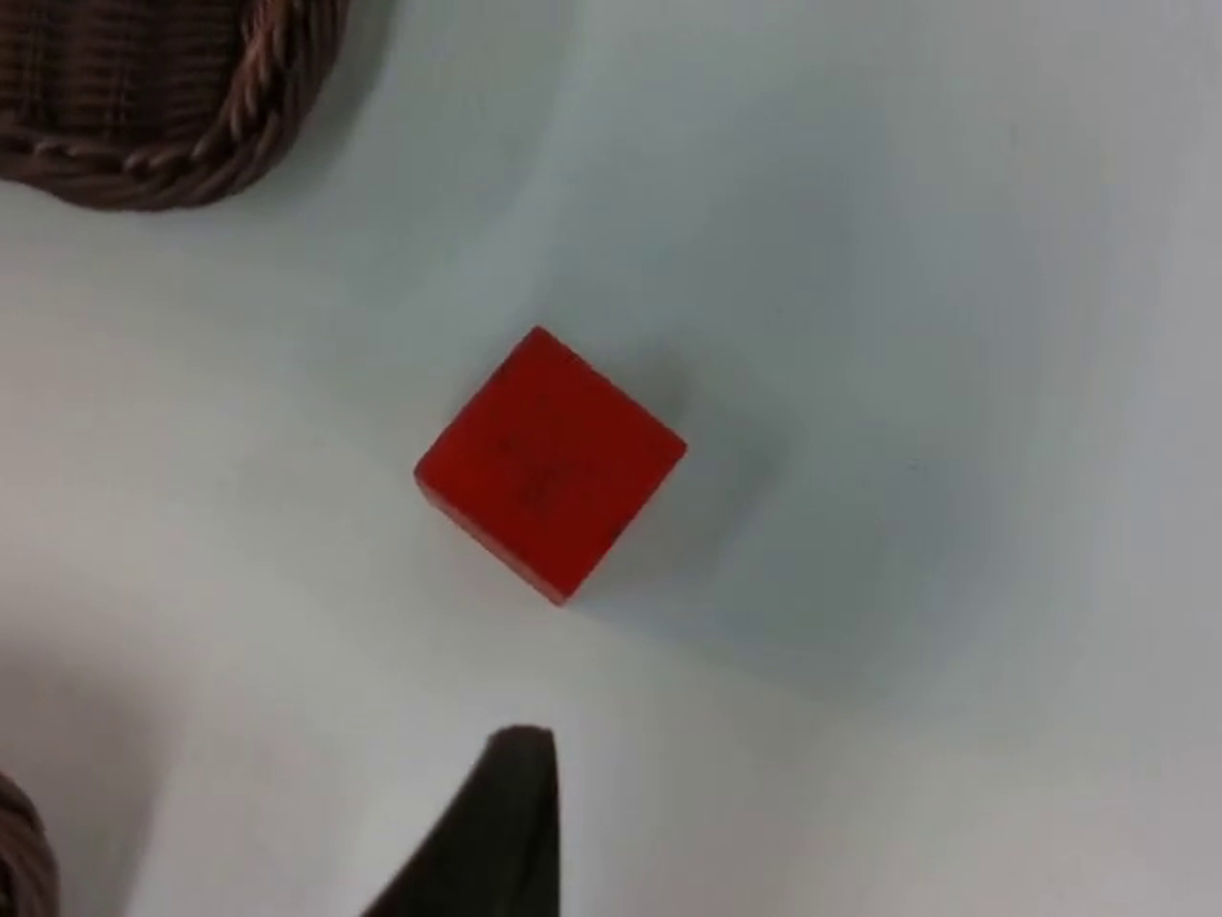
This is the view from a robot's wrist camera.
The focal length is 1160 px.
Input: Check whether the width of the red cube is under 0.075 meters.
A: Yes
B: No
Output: A
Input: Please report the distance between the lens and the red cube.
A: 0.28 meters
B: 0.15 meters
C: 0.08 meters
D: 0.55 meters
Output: A
